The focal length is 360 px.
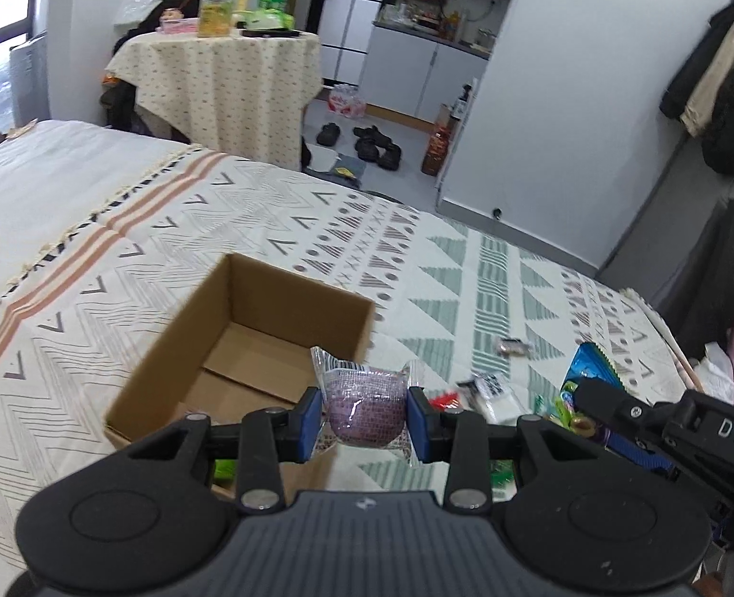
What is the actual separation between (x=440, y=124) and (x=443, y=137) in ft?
0.721

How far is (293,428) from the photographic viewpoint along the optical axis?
0.096 m

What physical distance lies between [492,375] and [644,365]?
36.3 centimetres

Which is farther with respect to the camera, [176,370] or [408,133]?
[408,133]

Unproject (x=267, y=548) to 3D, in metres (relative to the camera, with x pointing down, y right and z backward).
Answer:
(0.040, -0.016, -0.045)

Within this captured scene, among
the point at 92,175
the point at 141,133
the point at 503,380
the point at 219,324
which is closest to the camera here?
the point at 219,324

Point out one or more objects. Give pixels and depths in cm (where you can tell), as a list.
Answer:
- green snack (223,467)
- cloth-covered table (225,82): 65.3 cm
- clear-wrapped purple snack (364,409)
- open cardboard box (186,359): 28.0 cm

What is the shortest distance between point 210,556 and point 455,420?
0.076 meters

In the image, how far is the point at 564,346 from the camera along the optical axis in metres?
0.473

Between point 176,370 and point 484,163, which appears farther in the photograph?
point 484,163

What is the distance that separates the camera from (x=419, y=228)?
1.991 feet

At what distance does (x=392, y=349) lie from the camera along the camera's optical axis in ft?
1.319

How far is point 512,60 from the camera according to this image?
111.5cm

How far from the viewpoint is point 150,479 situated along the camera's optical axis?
2.19 inches

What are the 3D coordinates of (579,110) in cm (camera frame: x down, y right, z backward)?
(-78.5, 87.7, -112.4)

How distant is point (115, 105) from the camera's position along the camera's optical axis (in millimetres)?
913

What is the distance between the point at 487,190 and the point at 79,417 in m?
1.636

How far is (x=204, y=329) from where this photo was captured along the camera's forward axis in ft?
0.996
